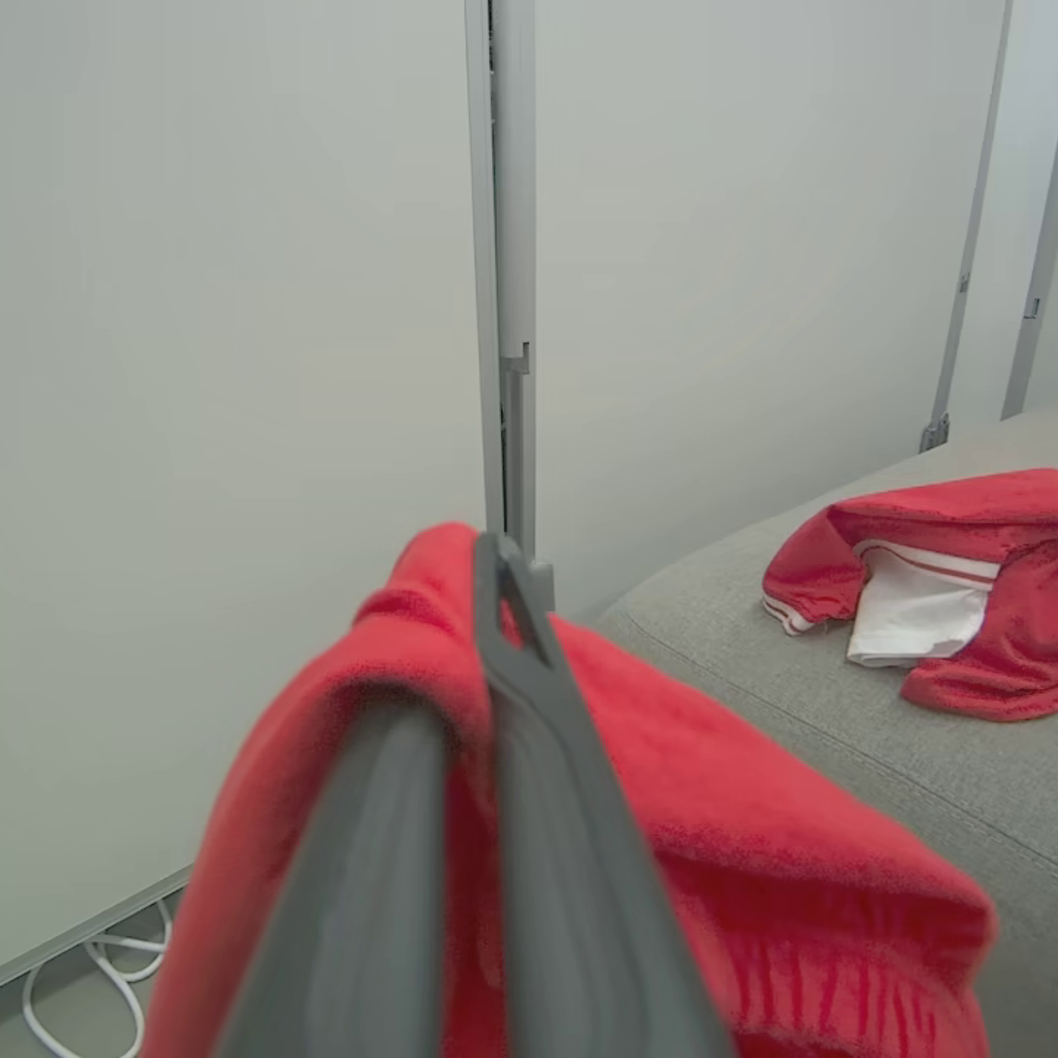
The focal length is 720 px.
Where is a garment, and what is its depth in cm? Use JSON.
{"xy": [1007, 589], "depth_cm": 40.2}
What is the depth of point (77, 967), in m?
0.65
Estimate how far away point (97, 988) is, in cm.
63.2
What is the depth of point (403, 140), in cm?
60.5
